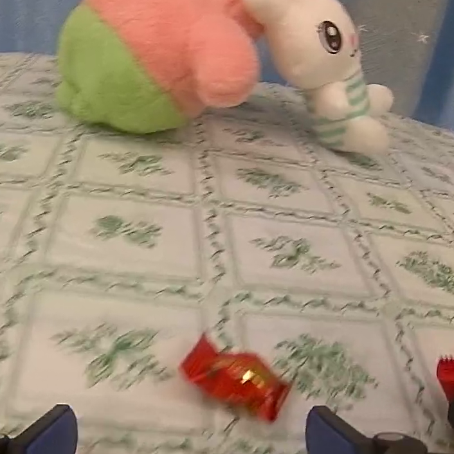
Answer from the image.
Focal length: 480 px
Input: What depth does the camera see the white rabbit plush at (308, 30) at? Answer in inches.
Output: 13.1 in
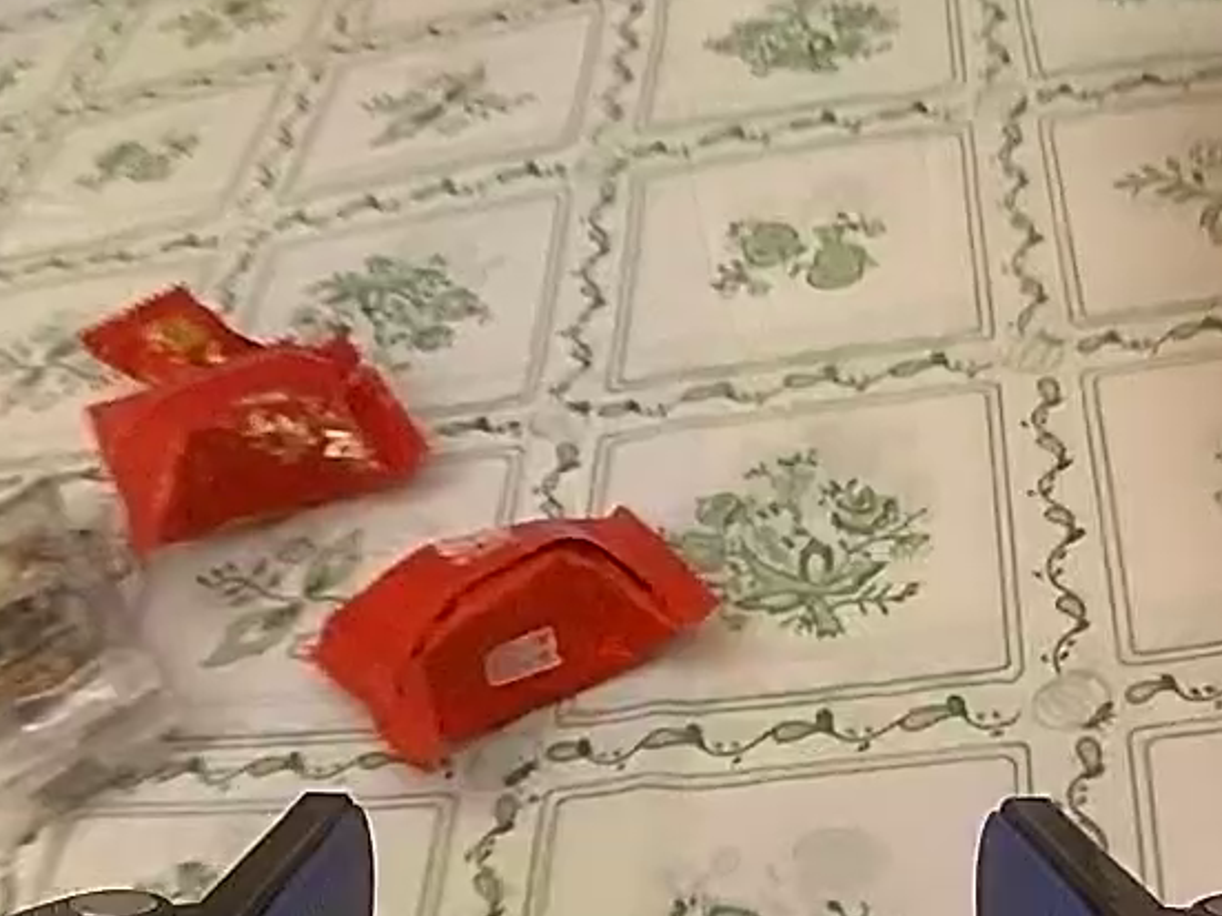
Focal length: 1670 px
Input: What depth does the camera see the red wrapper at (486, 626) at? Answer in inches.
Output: 11.2 in
